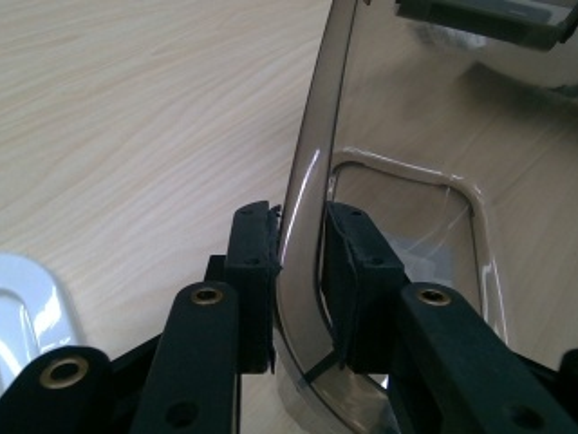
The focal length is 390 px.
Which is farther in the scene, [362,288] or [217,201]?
[217,201]

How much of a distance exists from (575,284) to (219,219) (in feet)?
0.766

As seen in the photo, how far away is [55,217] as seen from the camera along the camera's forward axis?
8.87 inches

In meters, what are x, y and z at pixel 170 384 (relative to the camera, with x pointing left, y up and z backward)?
(0.016, -0.023, -0.052)

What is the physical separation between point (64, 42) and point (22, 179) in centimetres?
15.1

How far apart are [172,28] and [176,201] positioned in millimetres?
201

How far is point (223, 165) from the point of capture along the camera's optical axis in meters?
0.273

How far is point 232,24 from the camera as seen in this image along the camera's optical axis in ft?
1.235

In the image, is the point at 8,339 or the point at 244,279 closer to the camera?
the point at 244,279

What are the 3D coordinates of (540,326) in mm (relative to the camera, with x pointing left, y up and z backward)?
(-152, -66, -244)

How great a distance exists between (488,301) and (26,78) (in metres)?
0.361

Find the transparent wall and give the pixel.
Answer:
[298, 235]

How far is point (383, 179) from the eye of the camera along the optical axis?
0.951 feet

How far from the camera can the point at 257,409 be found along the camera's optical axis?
190 mm

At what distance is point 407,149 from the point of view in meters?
0.304

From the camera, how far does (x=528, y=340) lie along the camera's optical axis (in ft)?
0.781

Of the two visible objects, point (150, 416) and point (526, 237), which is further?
point (526, 237)

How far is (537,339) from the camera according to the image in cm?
24.0
